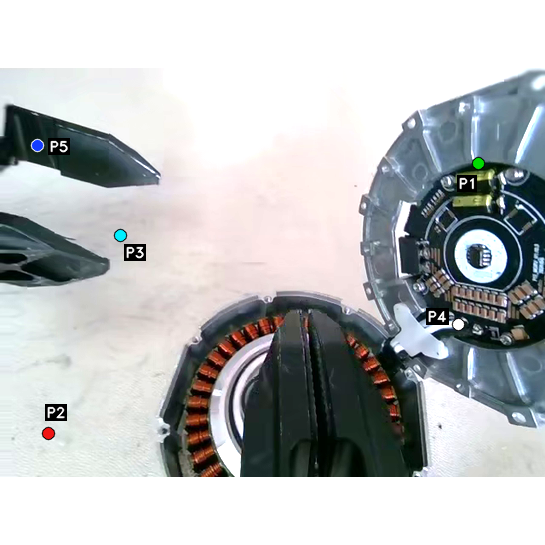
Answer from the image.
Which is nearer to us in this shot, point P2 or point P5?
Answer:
point P2
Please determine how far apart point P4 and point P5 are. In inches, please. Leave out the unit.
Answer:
7.7
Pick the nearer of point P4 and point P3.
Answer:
point P4
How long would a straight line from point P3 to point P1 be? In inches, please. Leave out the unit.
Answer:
7.0
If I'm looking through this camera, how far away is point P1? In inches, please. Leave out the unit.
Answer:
3.3
